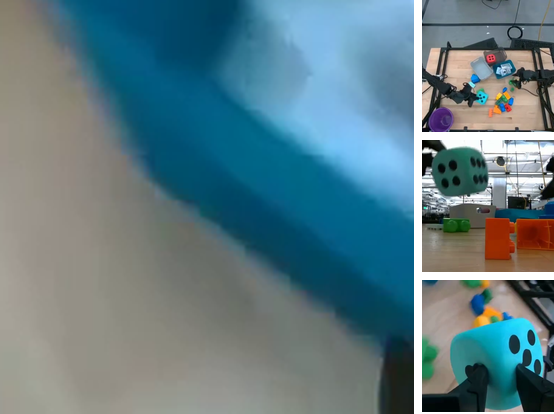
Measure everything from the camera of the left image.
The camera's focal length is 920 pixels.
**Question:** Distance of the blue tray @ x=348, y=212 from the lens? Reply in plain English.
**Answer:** The blue tray @ x=348, y=212 is at a depth of 18.7cm.

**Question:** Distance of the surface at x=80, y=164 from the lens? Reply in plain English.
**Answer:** The surface at x=80, y=164 is at a depth of 25.5cm.

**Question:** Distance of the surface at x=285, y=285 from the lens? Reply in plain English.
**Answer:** The surface at x=285, y=285 is at a depth of 22.8cm.

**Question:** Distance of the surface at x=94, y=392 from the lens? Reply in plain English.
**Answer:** The surface at x=94, y=392 is at a depth of 21.8cm.

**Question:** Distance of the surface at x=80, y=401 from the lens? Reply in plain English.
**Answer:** The surface at x=80, y=401 is at a depth of 21.7cm.

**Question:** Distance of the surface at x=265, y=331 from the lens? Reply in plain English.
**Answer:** The surface at x=265, y=331 is at a depth of 22.4cm.

